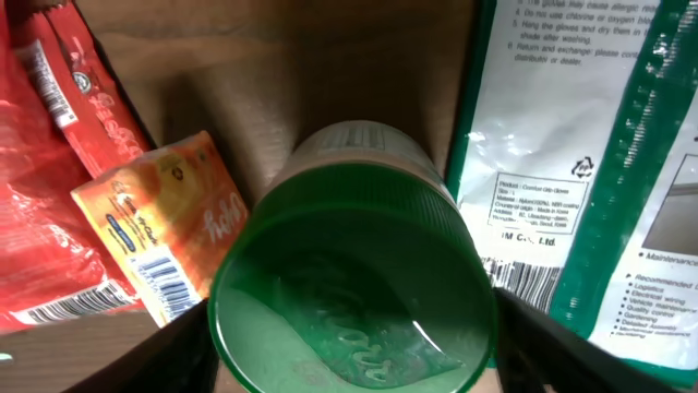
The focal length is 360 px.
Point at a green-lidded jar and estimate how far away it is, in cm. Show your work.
Pixel: (352, 304)
Edge pixels: (227, 257), (478, 257)
Size in the image = 478 - 227 = 251 px
True size ≈ 5.3 cm
Distance = focal length · true size / size in the image = 360 · 5.3 / 251 = 7.6 cm
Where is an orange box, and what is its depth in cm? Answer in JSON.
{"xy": [164, 207], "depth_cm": 11.2}
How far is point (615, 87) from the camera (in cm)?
12.2
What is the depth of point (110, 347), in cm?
20.3
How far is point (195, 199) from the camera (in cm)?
12.5
